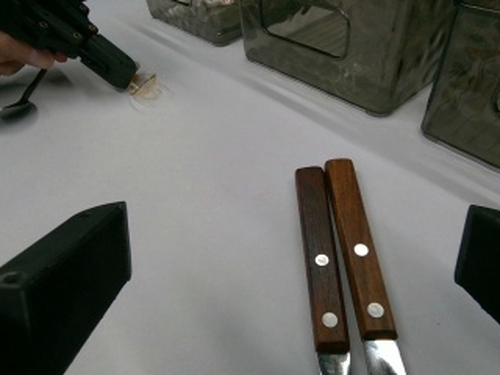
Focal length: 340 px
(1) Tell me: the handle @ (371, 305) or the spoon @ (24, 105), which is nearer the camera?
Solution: the handle
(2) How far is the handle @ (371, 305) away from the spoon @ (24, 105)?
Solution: 301 mm
